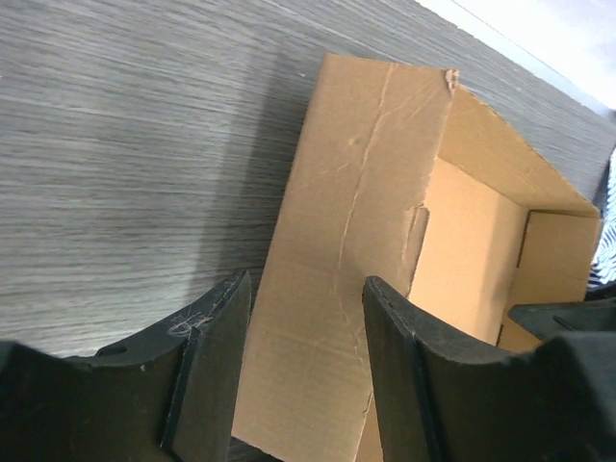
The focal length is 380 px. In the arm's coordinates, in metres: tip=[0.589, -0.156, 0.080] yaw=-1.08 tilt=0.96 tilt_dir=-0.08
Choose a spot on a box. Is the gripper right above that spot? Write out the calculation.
Box: pixel (411, 182)
Where the gripper would land: (273, 266)
Gap right in the image ≈ 0.044 m
Gap up in the image ≈ 0.037 m
Image right, in the arm's axes = (cos(yaw), sin(yaw)) = (cos(-1.08), sin(-1.08)) = (0.471, -0.882)
Image up, in the arm's axes = (-sin(yaw), cos(yaw)) = (0.882, 0.471)
Move = gap right × image right + gap up × image up = 0.044 × (0.471, -0.882) + 0.037 × (0.882, 0.471) = (0.053, -0.021) m
Target = tip + move = (0.589, -0.156) + (0.053, -0.021) = (0.642, -0.177) m
Distance to move = √(0.053² + (-0.021)²) = 0.057 m
Lined up (within 0.02 m)? 0.057 ≥ 0.02, so no
